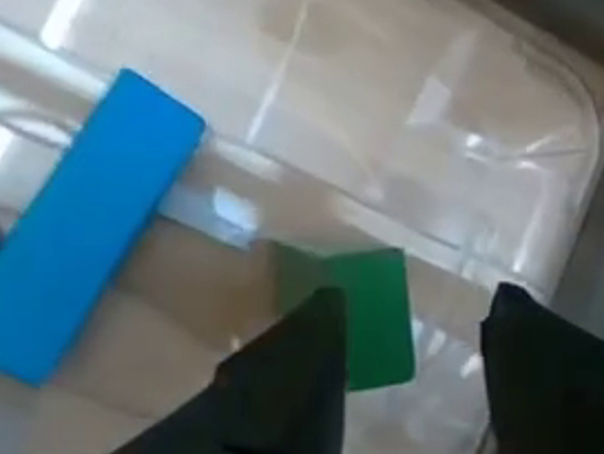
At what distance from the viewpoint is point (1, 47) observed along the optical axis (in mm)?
187

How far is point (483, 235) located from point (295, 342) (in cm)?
14.3

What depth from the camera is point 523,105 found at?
0.709ft

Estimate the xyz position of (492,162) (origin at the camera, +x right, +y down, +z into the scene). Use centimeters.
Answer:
(5.8, -2.0, 21.5)

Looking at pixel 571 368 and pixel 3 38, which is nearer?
pixel 571 368

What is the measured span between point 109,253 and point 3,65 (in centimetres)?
5.8

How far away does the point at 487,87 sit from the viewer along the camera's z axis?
214 millimetres

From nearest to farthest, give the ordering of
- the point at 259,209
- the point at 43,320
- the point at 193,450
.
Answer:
the point at 193,450
the point at 43,320
the point at 259,209

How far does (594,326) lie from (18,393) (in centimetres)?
15.9

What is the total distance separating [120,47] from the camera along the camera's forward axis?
0.193 metres

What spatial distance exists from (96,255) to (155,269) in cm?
2.4

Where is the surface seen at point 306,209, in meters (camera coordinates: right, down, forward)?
(0.002, -0.005, 0.204)

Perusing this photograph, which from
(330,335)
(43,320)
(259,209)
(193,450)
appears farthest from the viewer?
(259,209)

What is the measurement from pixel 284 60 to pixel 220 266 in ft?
0.197

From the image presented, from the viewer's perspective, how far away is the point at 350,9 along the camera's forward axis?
0.205 meters

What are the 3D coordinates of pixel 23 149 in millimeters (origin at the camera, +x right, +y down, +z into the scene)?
(-71, -20, 189)

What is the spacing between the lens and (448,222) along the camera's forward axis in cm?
21.2

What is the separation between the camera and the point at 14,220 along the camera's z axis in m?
0.189

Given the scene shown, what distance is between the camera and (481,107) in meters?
0.214

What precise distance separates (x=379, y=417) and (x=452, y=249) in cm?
5.3

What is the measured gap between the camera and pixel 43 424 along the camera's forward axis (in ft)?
0.628

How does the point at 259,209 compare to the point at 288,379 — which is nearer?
the point at 288,379

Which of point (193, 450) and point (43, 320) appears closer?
point (193, 450)
